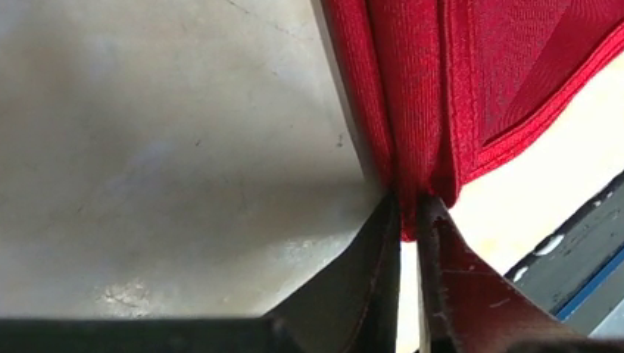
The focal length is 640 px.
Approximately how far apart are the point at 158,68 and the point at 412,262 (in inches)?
3.85

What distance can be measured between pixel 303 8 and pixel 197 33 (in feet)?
0.060

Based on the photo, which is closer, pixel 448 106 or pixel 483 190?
pixel 448 106

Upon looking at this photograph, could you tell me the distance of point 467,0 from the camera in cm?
11.6

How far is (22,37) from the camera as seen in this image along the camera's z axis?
0.081 metres

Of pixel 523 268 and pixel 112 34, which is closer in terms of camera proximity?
pixel 112 34

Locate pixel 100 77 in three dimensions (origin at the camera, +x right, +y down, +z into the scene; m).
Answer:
(-0.028, -0.014, 0.089)

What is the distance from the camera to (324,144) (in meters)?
0.125

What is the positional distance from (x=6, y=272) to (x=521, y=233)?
0.530ft

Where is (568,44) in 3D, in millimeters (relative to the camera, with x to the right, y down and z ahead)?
(65, -33, 153)

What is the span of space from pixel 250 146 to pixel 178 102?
18 millimetres

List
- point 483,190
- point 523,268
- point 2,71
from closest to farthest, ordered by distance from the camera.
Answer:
1. point 2,71
2. point 483,190
3. point 523,268

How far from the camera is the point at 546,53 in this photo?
0.149 meters

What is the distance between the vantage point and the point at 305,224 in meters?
0.135

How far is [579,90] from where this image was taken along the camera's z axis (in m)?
0.164

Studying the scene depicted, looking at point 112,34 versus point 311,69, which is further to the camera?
point 311,69

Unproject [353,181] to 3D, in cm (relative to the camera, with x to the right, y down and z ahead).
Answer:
(0.9, 0.1, 13.7)

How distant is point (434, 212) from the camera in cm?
12.8

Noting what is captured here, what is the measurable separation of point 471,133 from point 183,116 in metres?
0.067

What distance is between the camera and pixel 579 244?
0.253 m

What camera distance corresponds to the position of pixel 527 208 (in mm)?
203

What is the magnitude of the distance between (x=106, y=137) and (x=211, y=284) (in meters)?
0.043

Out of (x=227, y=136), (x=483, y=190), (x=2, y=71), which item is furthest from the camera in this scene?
(x=483, y=190)
